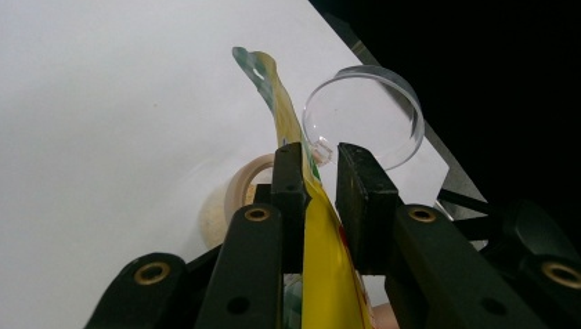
Question: What's the camera's distance to the point at (328, 237) (metres)?
Answer: 0.086 meters

Question: Which is further into the scene, the point at (244, 78) or the point at (26, 15)?
Answer: the point at (244, 78)

Question: Which is farther away in this picture, the point at (114, 79) or the point at (508, 226)?
Answer: the point at (508, 226)

Question: the depth at the point at (208, 100) (metres)?
Answer: 0.312 meters

Question: I want to know how far the point at (235, 100) is from the camera. Measure in metres.
Answer: 0.328 meters

Question: What distance is there between the point at (508, 226) and the point at (208, 100) (metres)?
Answer: 0.371 meters

